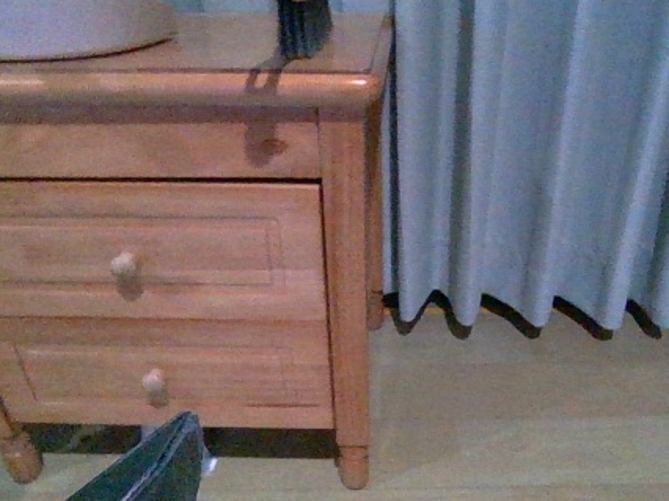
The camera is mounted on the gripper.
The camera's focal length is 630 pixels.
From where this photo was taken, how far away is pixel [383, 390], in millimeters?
960 millimeters
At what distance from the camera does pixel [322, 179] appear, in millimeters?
567 millimeters
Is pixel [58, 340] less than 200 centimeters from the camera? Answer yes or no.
Yes
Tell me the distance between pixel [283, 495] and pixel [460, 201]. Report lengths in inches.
18.9 inches
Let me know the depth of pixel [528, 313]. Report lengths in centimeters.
101.0 centimeters
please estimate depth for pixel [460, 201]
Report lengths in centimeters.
92.5 centimeters
